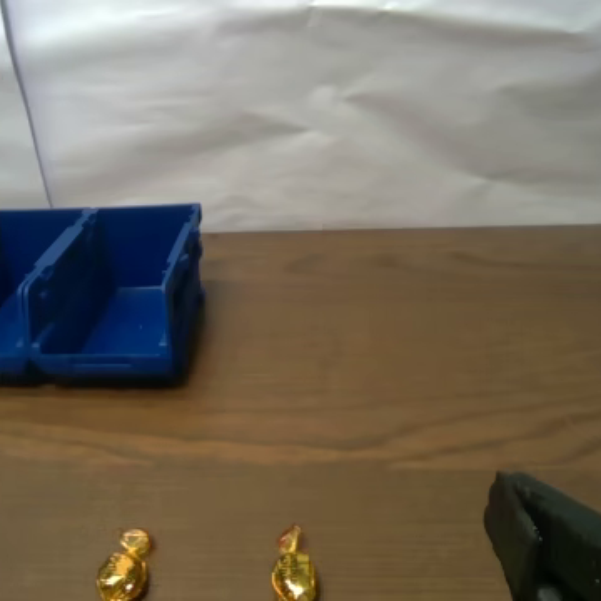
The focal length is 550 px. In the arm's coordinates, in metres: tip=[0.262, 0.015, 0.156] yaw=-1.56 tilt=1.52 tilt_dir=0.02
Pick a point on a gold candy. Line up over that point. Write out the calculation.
Gold candy: at (121, 573)
Going straight down, the gripper lands: below the picture
Error right in the picture ≈ -0.068 m
Error up in the picture ≈ 0.083 m
Picture right, in the arm's axes = (cos(yaw), sin(yaw)) = (cos(-1.56), sin(-1.56)) = (0.011, -1.000)
Picture up, in the arm's axes = (-sin(yaw), cos(yaw)) = (1.000, 0.011)
Move = error right × picture right + error up × picture up = -0.068 × (0.011, -1.000) + 0.083 × (1.000, 0.011) = (0.082, 0.069) m
Goal = tip + move = (0.262, 0.015) + (0.082, 0.069) = (0.344, 0.084) m
Length of the move = √(0.082² + 0.069²) = 0.107 m
Lined up to begin with (within 0.02 m)? 0.107 ≥ 0.02, so no
